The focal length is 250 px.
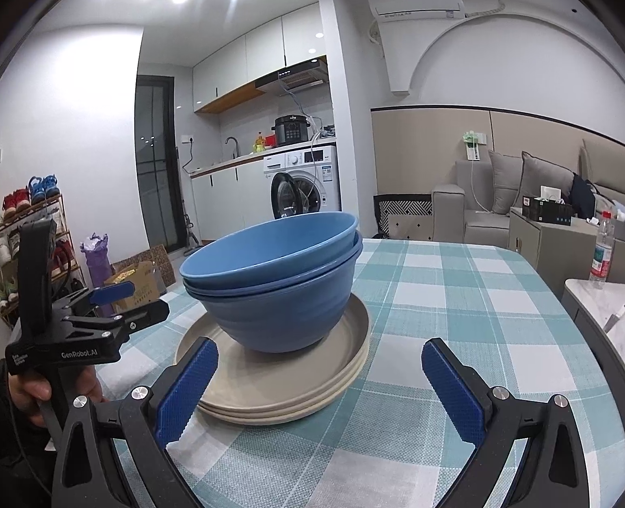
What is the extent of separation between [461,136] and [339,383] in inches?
84.06

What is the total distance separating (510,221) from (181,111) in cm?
321.0

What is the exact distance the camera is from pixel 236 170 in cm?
219.5

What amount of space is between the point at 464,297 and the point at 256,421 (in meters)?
0.319

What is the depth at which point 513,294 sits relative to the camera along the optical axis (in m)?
0.291

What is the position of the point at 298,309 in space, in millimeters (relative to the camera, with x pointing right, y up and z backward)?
(-10, -38, -168)

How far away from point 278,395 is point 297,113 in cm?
260.2

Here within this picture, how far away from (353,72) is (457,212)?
1.308m

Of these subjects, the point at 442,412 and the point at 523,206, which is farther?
the point at 523,206

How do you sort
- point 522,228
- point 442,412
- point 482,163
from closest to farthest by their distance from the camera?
point 442,412
point 522,228
point 482,163

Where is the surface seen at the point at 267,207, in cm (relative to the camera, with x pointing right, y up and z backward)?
(-40.0, 40.8, -215.2)

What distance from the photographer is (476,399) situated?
2.22 inches

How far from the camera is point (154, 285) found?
1.346m

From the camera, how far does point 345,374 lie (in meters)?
0.160

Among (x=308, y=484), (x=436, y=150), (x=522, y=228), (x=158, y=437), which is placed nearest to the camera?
(x=158, y=437)

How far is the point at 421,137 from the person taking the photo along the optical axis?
69.60 inches

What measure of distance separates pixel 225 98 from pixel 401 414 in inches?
118.04

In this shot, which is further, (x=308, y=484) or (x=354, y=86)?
(x=354, y=86)

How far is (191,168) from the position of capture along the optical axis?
2.560 metres

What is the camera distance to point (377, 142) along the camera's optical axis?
1979 mm

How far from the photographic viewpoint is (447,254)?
1.592ft

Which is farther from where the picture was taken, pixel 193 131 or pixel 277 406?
pixel 193 131

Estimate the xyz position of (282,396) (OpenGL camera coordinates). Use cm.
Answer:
(-2.5, -11.3, -17.6)
